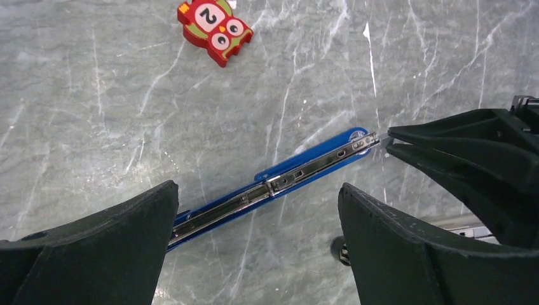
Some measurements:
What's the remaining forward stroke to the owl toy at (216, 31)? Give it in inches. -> About 7.6 in.
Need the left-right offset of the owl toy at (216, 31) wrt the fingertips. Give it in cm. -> 4.9 cm to the left.
